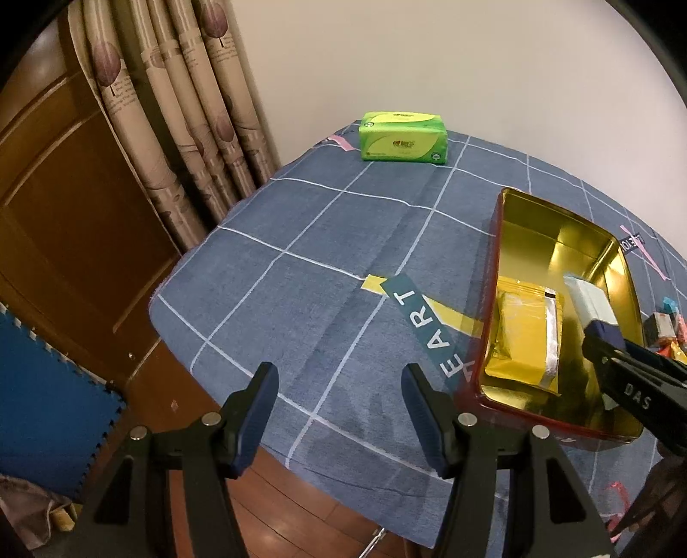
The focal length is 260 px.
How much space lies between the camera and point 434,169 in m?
0.347

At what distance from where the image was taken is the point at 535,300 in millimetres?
186

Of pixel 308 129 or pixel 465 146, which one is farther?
pixel 308 129

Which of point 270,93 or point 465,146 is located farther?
point 270,93

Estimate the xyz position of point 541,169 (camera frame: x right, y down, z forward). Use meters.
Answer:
(0.375, -0.233, 0.338)

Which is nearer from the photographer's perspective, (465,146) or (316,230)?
(316,230)

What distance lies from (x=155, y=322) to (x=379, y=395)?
258 millimetres

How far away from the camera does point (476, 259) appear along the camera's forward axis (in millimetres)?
241

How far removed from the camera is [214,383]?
204 millimetres

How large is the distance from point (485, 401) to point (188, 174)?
815 mm

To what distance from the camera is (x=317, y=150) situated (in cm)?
43.2

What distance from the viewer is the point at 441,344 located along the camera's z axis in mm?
198

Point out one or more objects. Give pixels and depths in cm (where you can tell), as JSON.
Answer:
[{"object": "green tissue pack", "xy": [404, 137], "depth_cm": 33.4}, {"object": "blue foam mat", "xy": [47, 399]}]

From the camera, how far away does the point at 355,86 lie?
472 millimetres

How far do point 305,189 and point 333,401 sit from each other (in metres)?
0.291

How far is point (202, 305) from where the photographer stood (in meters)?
0.256

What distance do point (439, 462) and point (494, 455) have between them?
0.017 meters

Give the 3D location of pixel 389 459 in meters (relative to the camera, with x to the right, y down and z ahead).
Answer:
(0.035, 0.112, 0.154)
